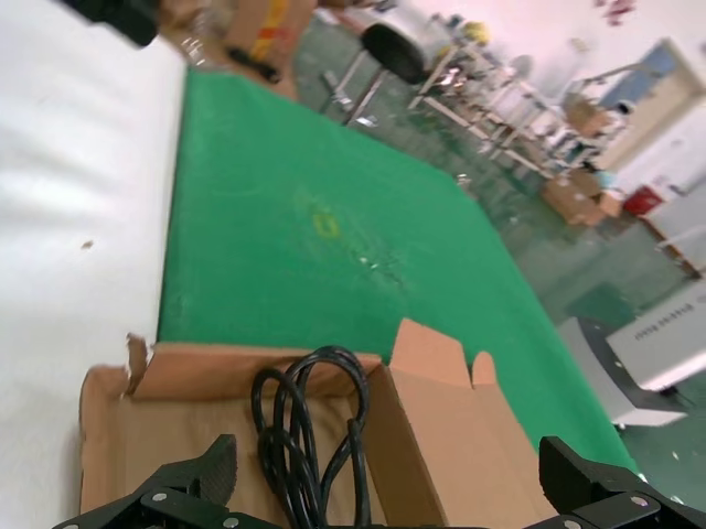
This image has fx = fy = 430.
[INFO] more distant: the surface at <213, 120> or the surface at <456, 82>: the surface at <456, 82>
[INFO] more distant: the surface at <19, 192> or the surface at <407, 146>: the surface at <407, 146>
[INFO] more distant: the surface at <349, 30> or the surface at <120, 44>: the surface at <349, 30>
[INFO] lens-to-surface at <275, 191> distance: 0.512 m
[INFO] dist the surface at <213, 120> to the surface at <275, 191>: 0.126 m
[INFO] 3D dist the surface at <120, 44> to the surface at <349, 30>: 4.245 m
